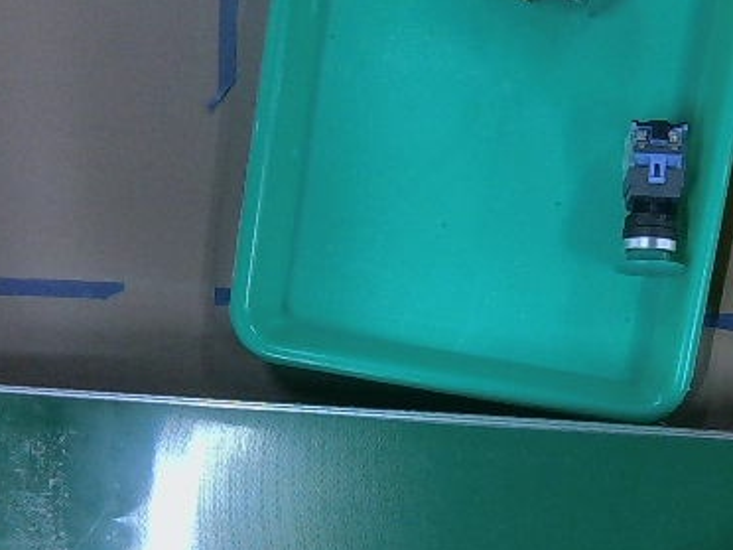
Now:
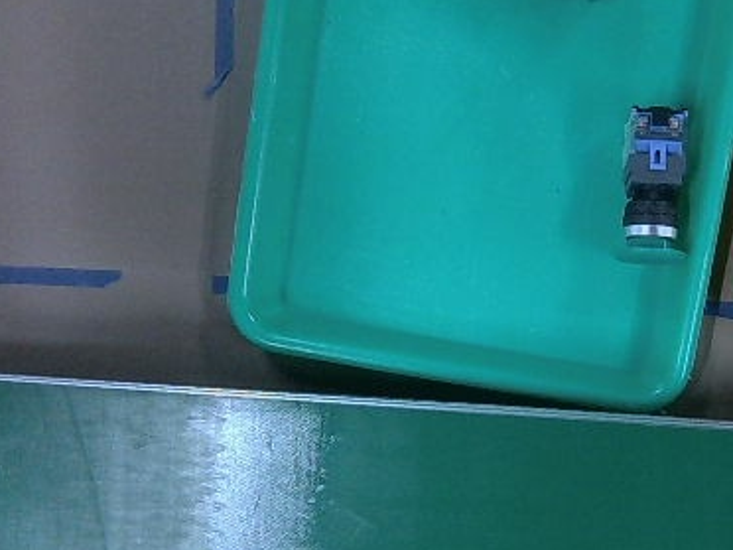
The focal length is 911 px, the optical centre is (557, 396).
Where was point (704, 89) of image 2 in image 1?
[703, 103]
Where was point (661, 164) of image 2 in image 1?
[660, 177]
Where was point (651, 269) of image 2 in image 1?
[650, 281]
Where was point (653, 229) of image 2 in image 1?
[652, 242]
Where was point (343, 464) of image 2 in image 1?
[345, 476]
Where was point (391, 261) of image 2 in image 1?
[392, 273]
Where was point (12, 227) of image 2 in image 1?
[16, 239]
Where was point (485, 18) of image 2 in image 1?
[486, 33]
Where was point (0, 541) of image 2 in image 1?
out of view
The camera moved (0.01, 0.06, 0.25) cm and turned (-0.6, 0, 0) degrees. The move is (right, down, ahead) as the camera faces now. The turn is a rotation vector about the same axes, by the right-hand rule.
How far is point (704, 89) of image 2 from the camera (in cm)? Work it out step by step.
Same point in image 1: (703, 103)
Lens distortion: small
Without the rotation = (703, 103) rotated by (0.6, 0, 0) degrees = (704, 92)
Shift in y = 92 - 89 = 3 px, too small to triangulate
Depth by eye: about 49.3 cm
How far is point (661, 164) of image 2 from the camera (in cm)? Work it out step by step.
Same point in image 1: (660, 177)
Lens distortion: small
Without the rotation = (660, 177) rotated by (0.6, 0, 0) degrees = (660, 167)
Shift in y = 167 - 164 = 3 px, too small to triangulate
Depth by eye: about 46.4 cm
